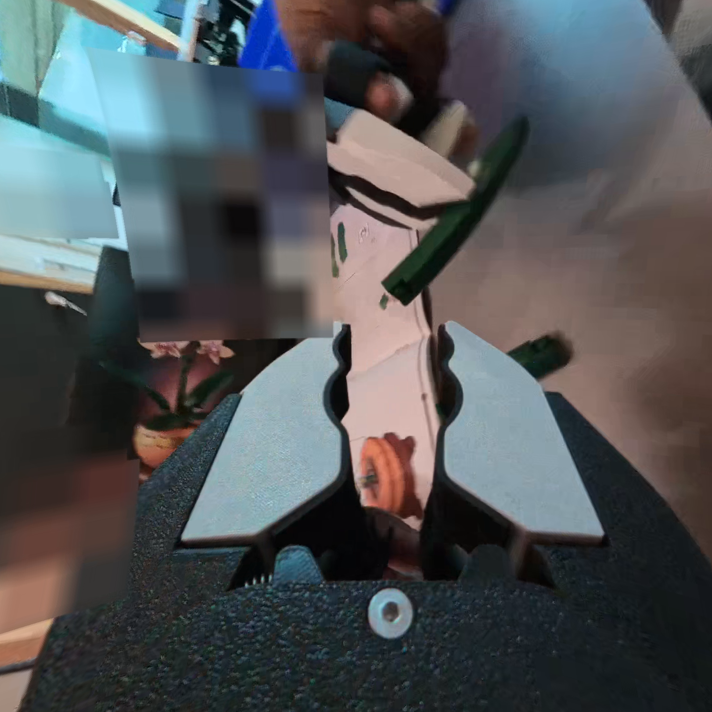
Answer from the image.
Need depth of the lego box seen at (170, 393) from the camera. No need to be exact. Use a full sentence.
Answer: The camera is separated from the lego box seen at (170, 393) by 0.35 meters.
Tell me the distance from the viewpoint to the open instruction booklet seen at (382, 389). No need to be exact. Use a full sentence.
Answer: From the viewpoint of this photo, the open instruction booklet seen at (382, 389) is 0.29 meters away.
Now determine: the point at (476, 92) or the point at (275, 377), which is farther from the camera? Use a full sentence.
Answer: Of the point at (476, 92) and the point at (275, 377), the one farther from the camera is the point at (476, 92).
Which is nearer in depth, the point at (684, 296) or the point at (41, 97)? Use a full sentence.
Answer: Measured from the camera, the closer of the point at (684, 296) and the point at (41, 97) is the point at (684, 296).
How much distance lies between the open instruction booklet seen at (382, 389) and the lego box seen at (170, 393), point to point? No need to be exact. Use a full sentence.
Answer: The Euclidean distance from the open instruction booklet seen at (382, 389) to the lego box seen at (170, 393) measures 0.19 meters.
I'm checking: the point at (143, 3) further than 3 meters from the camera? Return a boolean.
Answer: true
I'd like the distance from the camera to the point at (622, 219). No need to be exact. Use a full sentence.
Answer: From the lens, the point at (622, 219) is about 0.16 meters away.
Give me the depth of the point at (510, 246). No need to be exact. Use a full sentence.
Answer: The distance from the camera to the point at (510, 246) comes out to 0.21 meters.
